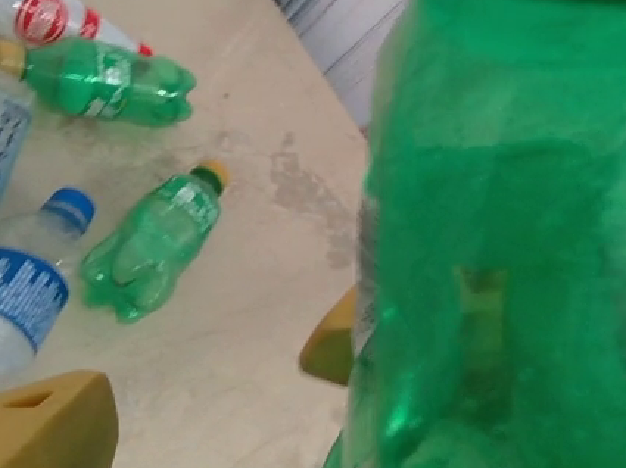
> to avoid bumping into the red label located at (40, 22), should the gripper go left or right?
Right
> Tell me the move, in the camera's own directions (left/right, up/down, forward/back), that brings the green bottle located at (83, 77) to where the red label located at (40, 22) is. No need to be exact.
40 mm to the left / 45 mm up / 16 mm forward
